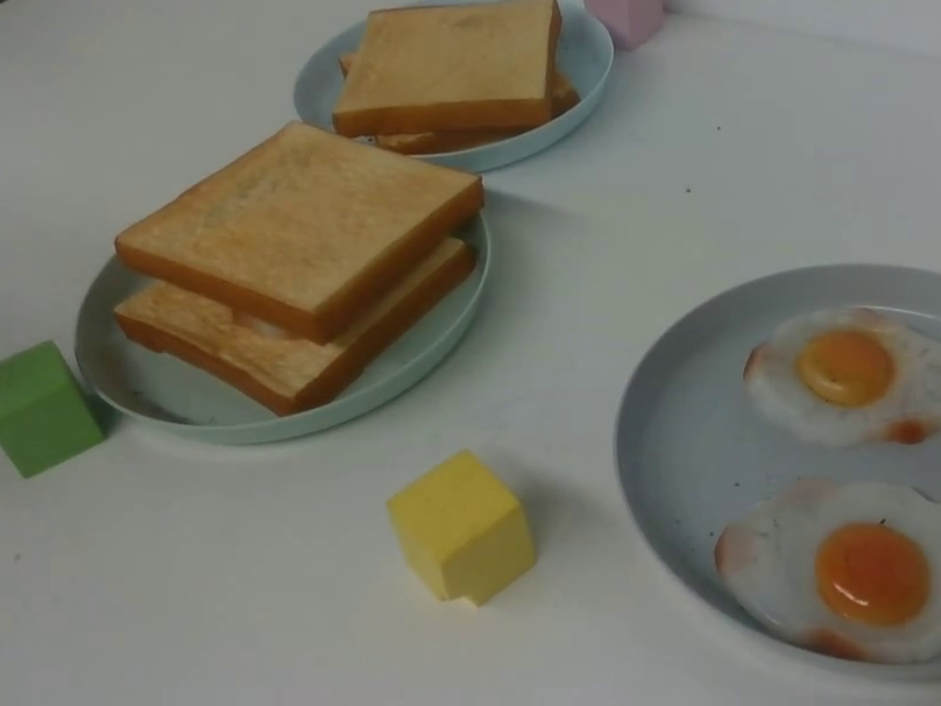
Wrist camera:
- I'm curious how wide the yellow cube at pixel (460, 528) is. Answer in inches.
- 1.7 in
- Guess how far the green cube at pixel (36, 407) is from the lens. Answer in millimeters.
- 422 mm
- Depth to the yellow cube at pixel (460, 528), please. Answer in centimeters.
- 35.2 cm
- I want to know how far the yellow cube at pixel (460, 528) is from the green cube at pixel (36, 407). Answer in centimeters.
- 19.4 cm
